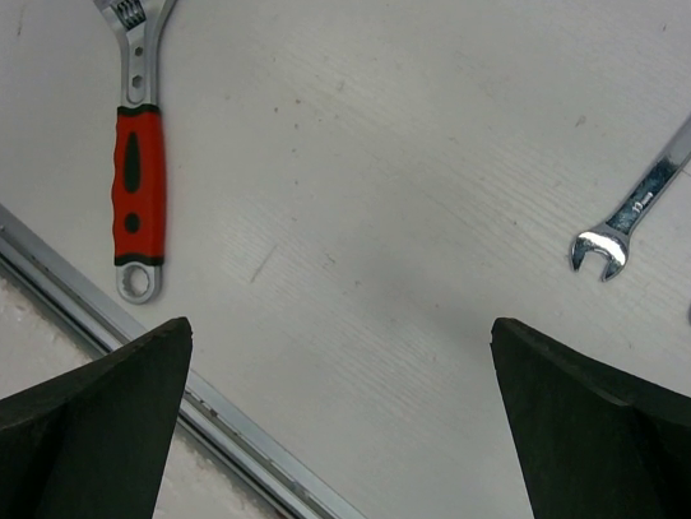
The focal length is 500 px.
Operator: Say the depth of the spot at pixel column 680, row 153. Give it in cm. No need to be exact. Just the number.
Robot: 27
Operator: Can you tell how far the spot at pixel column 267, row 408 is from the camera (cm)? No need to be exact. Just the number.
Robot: 32
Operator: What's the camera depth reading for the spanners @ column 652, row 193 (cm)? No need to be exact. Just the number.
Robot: 27
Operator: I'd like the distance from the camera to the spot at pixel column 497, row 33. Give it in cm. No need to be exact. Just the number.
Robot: 29
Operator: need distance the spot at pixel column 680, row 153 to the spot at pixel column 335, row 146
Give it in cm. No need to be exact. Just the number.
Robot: 19
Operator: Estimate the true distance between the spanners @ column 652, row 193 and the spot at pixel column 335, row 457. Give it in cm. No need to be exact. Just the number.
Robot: 24
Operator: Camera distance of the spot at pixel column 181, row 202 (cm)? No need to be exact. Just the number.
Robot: 34
